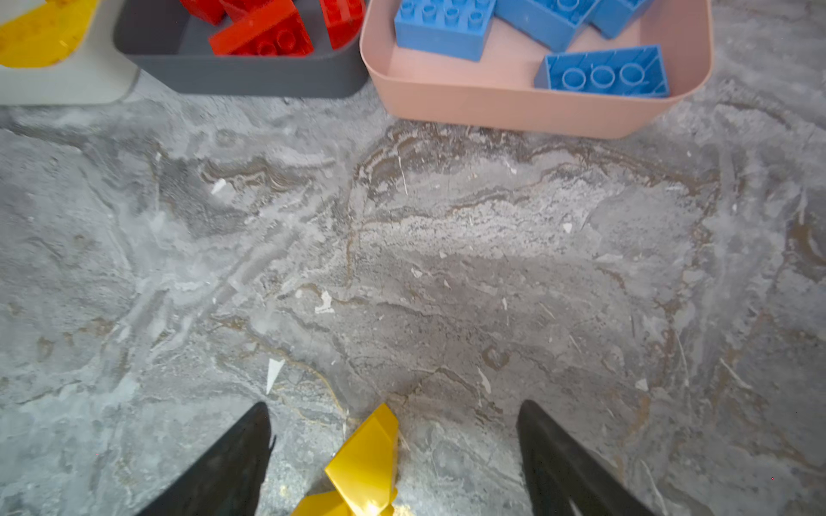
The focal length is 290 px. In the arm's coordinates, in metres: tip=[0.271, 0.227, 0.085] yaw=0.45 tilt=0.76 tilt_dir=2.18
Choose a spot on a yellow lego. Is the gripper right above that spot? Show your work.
Yellow lego: at (359, 470)
Where the gripper would land: (409, 384)
Offset right in the picture ≈ -0.020 m
Offset up in the picture ≈ -0.030 m
Picture right, in the arm's axes = (cos(yaw), sin(yaw)) = (cos(0.45), sin(0.45)) = (0.900, 0.435)
Picture up, in the arm's axes = (-sin(yaw), cos(yaw)) = (-0.435, 0.900)
Move = offset right * picture right + offset up * picture up = -0.020 * (0.900, 0.435) + (-0.030) * (-0.435, 0.900) = (-0.005, -0.036) m
New position = tip + move = (0.271, 0.227) + (-0.005, -0.036) = (0.266, 0.191) m
Distance to move = sqrt((-0.005)^2 + (-0.036)^2) = 0.036 m
Lined up (within 0.02 m)? 0.036 >= 0.02, so no
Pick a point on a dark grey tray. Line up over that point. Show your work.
Dark grey tray: at (159, 36)
Where the gripper would land: (409, 384)
Offset right in the picture ≈ -0.193 m
Offset up in the picture ≈ 0.246 m
Picture right, in the arm's axes = (cos(yaw), sin(yaw)) = (cos(0.45), sin(0.45)) = (0.900, 0.435)
Picture up, in the arm's axes = (-sin(yaw), cos(yaw)) = (-0.435, 0.900)
Move = offset right * picture right + offset up * picture up = -0.193 * (0.900, 0.435) + 0.246 * (-0.435, 0.900) = (-0.281, 0.137) m
New position = tip + move = (0.271, 0.227) + (-0.281, 0.137) = (-0.010, 0.364) m
Distance to move = sqrt((-0.281)^2 + 0.137^2) = 0.313 m
Already lined up (within 0.02 m)? 0.313 >= 0.02, so no
